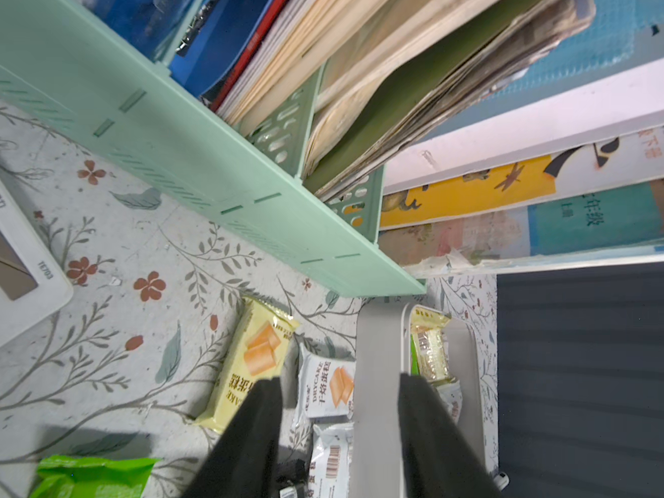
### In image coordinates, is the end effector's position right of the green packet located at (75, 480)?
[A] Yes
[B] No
A

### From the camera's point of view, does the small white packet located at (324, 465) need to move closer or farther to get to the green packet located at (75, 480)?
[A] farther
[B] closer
B

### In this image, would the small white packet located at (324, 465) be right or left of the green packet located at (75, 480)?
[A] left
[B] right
B

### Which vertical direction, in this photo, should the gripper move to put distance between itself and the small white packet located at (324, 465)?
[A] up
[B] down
A

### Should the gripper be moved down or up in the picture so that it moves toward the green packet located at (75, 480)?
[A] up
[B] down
B

